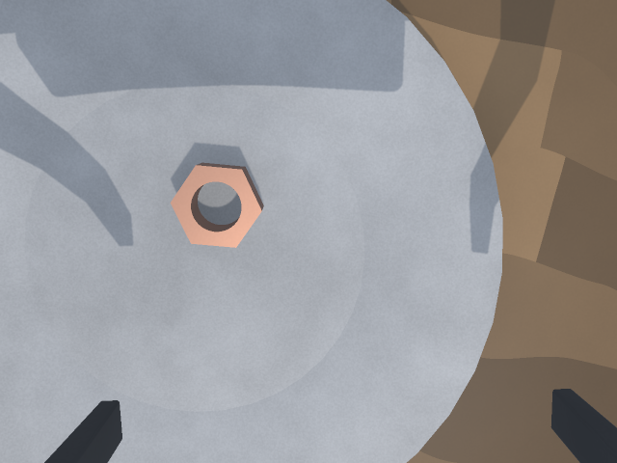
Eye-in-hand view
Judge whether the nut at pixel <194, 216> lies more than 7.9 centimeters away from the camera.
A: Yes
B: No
A: Yes
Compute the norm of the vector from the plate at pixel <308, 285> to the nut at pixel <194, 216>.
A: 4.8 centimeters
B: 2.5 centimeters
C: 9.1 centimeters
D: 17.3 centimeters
A: 4.8 centimeters
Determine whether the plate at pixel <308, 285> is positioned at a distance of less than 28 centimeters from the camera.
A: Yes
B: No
A: Yes
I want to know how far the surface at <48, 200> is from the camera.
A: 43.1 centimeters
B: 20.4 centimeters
B: 20.4 centimeters
